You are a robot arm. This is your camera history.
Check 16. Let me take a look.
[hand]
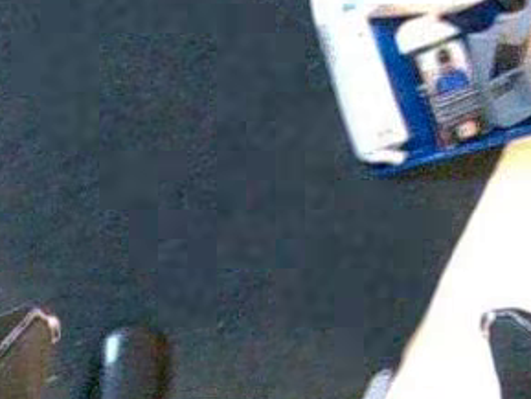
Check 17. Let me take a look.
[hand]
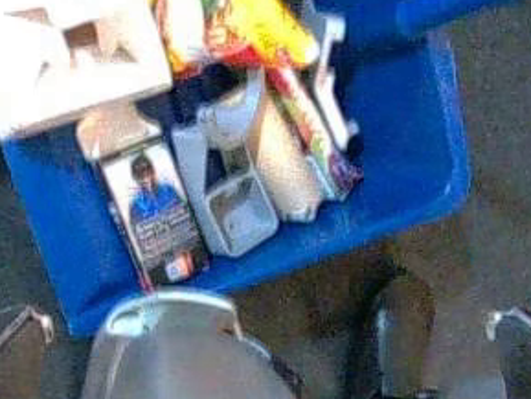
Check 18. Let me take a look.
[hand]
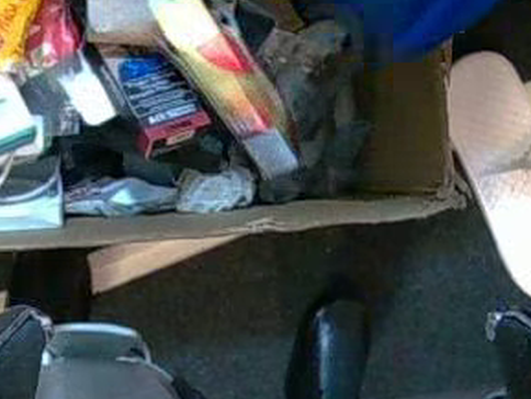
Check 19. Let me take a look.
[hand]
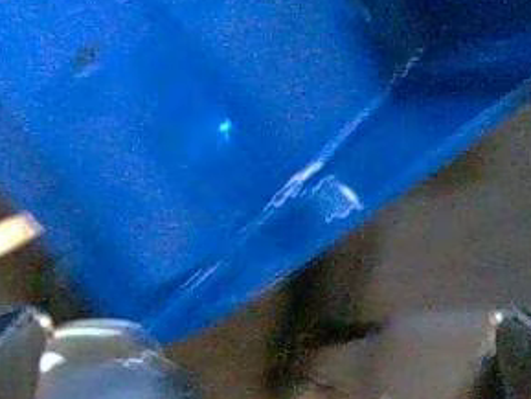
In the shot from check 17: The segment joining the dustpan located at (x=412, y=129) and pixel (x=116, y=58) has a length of 21 cm.
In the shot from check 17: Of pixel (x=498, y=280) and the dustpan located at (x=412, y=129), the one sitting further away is pixel (x=498, y=280).
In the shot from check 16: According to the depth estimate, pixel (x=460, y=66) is 72 cm from the camera.
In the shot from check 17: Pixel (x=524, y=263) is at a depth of 76 cm.
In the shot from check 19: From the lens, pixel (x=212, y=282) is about 44 cm away.
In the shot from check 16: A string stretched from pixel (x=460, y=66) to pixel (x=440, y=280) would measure 21 cm.
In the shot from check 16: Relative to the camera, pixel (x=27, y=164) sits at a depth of 65 cm.
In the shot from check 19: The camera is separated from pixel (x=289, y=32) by 47 cm.
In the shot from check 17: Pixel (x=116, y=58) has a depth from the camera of 48 cm.
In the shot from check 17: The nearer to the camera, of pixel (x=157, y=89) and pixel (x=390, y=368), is pixel (x=157, y=89).
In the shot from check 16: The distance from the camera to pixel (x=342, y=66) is 71 cm.
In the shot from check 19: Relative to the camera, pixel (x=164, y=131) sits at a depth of 44 cm.
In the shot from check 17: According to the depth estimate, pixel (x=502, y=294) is 75 cm from the camera.
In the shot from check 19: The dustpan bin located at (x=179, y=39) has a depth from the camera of 44 cm.
